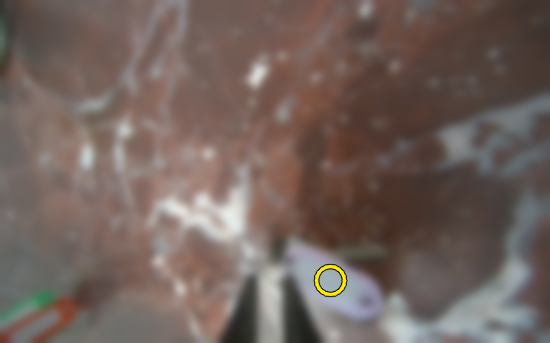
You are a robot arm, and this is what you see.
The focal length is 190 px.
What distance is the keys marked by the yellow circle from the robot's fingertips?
31mm.
